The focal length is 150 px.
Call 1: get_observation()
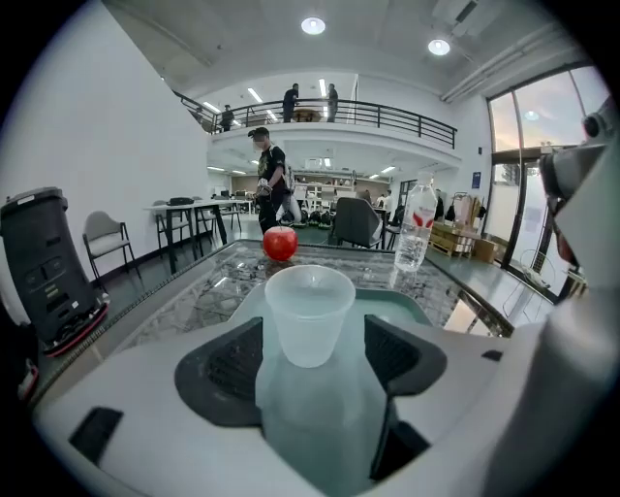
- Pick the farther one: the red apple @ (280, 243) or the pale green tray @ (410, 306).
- The red apple
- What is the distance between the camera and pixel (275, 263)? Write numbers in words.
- Thirty-three centimetres
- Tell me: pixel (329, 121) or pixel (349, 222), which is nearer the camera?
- Pixel (349, 222)
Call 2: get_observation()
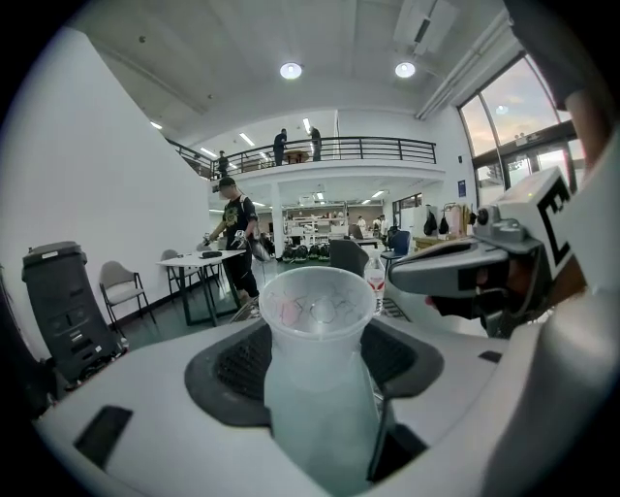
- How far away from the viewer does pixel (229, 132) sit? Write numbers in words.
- Four hundred seventy-seven centimetres
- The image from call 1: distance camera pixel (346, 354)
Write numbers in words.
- Thirteen centimetres
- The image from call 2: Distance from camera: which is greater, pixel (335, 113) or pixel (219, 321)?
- Pixel (335, 113)
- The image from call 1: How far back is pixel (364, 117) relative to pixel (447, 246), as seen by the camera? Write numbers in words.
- Fifty-nine centimetres
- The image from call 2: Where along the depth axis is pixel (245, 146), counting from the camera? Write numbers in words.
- Five hundred ninety-three centimetres
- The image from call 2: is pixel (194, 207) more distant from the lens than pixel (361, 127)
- No
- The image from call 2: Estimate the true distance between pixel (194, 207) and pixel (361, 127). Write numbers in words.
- Five hundred thirty-three centimetres
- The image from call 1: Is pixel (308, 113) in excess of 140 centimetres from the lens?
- Yes
